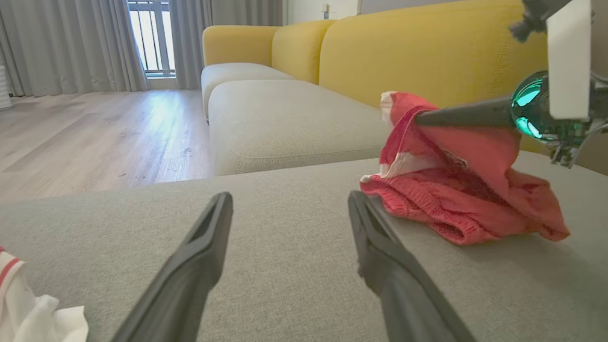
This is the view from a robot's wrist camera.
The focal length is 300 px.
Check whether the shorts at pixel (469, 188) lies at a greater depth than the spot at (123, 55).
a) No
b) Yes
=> a)
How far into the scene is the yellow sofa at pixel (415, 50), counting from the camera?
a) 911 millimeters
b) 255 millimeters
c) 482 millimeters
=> a)
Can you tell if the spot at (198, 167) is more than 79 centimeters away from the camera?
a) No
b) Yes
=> b)
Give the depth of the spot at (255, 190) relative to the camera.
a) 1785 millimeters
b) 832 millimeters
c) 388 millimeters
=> c)
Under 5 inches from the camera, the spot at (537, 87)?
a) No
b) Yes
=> a)
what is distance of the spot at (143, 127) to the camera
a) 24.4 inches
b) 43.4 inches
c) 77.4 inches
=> c)
